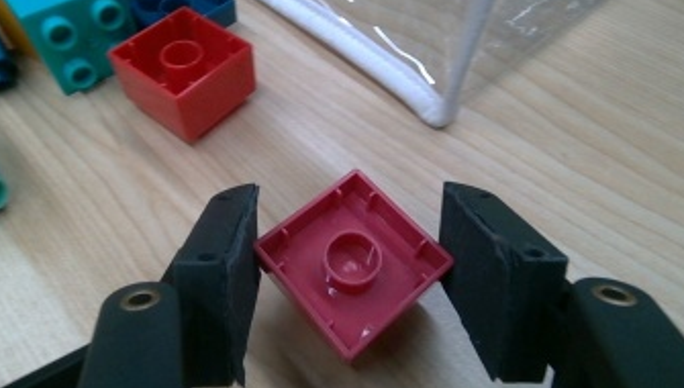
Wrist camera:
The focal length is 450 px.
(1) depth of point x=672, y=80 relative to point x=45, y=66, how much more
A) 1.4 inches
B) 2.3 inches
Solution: A
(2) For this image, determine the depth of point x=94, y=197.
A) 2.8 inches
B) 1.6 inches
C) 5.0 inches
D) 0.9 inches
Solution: C
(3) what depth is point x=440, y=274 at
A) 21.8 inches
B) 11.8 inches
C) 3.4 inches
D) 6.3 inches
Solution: C
